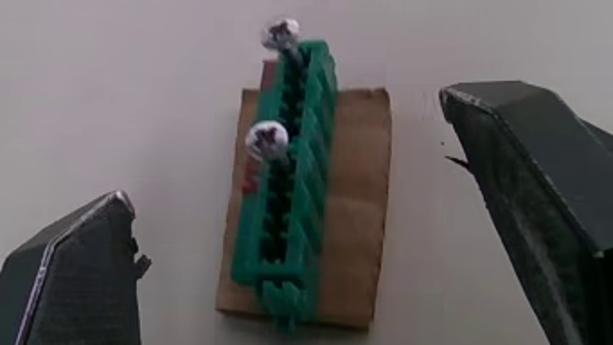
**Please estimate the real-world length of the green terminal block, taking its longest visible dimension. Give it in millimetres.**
About 47 mm.

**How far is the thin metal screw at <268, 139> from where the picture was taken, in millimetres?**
About 113 mm.

